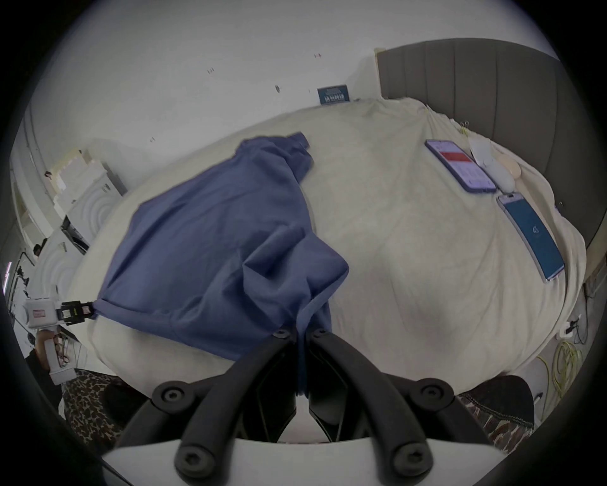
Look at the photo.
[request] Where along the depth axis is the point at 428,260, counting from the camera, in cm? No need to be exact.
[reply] 16 centimeters
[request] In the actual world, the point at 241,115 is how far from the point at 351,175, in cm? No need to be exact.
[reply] 102 centimeters
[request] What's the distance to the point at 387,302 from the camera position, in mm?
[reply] 151 millimeters
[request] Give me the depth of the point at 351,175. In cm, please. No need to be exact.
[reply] 27 centimeters
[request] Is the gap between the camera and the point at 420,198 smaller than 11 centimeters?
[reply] no
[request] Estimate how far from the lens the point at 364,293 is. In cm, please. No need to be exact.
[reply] 16 centimeters
